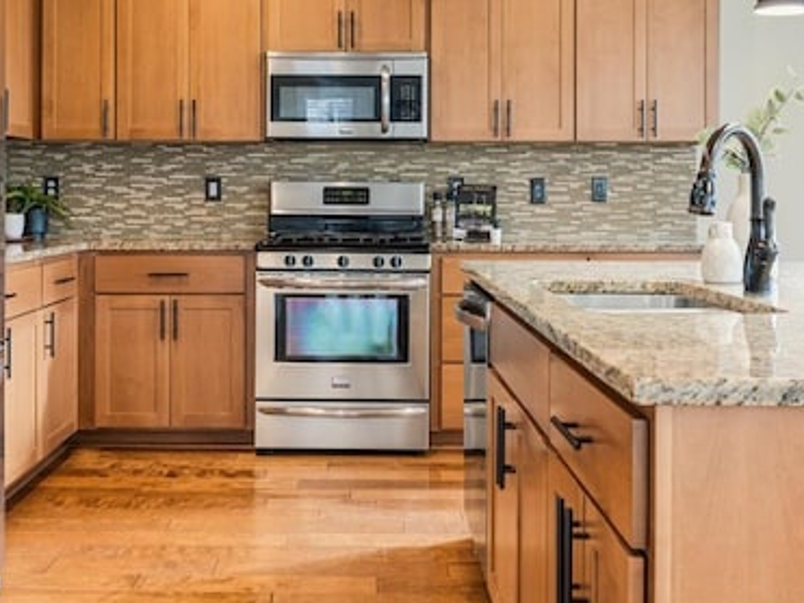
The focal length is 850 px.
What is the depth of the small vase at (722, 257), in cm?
212.5
